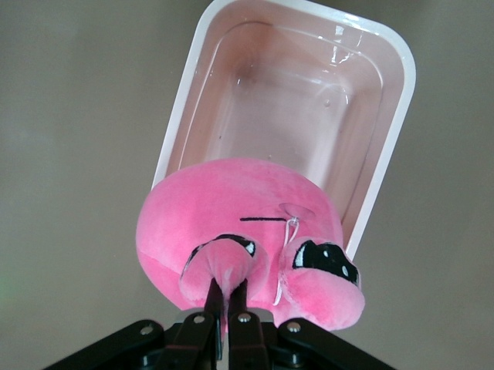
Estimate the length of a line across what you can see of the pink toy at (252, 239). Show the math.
Real size ≈ 15.2 cm
Endpoints: (138, 221), (344, 255)
Size in pixels = √((344 - 138)² + (255 - 221)²) = 209 px
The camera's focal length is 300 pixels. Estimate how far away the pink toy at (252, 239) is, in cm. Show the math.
Distance from the camera = focal length · real size / size in pixels = 300 · 15.2 / 209 = 21.8 cm
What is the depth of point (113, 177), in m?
0.478
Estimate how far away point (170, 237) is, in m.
0.208
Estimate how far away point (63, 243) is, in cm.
49.4
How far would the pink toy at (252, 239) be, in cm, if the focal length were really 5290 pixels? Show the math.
Distance from the camera = focal length · real size / size in pixels = 5290 · 15.2 / 209 = 384.7 cm
